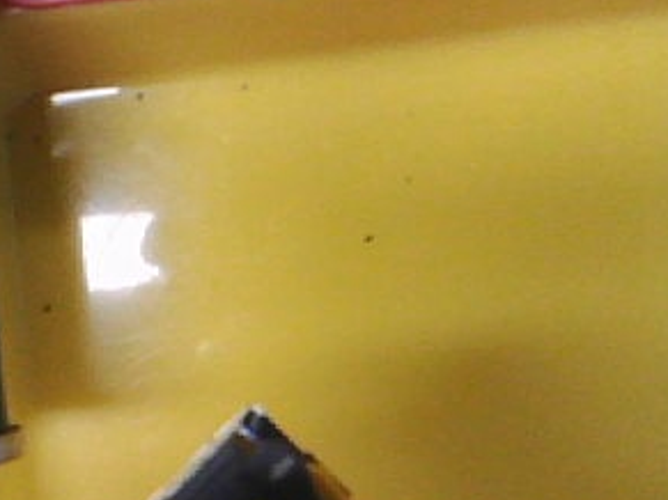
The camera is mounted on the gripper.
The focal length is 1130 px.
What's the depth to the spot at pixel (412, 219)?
258 mm
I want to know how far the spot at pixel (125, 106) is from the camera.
253 mm
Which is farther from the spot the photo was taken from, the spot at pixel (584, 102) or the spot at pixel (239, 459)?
the spot at pixel (584, 102)
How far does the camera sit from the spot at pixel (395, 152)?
258 mm
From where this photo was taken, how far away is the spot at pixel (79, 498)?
252 mm
